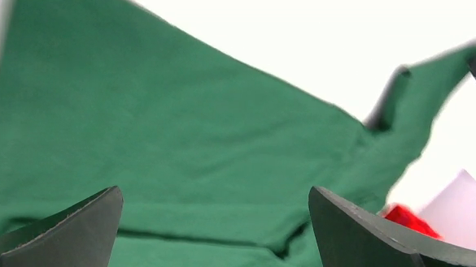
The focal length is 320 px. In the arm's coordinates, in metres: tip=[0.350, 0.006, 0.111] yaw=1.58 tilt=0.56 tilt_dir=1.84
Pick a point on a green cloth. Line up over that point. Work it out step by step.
Green cloth: at (107, 98)
Spot straight below the gripper: (140, 99)
Error right in the image ≈ -0.020 m
Error up in the image ≈ 0.007 m
Image right, in the arm's axes = (cos(yaw), sin(yaw)) = (cos(1.58), sin(1.58)) = (-0.009, 1.000)
Image up, in the arm's axes = (-sin(yaw), cos(yaw)) = (-1.000, -0.009)
Move = error right × image right + error up × image up = -0.020 × (-0.009, 1.000) + 0.007 × (-1.000, -0.009) = (-0.007, -0.020) m
Target = tip + move = (0.350, 0.006) + (-0.007, -0.020) = (0.343, -0.014) m
Length of the move = √((-0.007)² + (-0.020)²) = 0.021 m
Lined up before the move (within 0.02 m)? 0.021 ≥ 0.02, so no
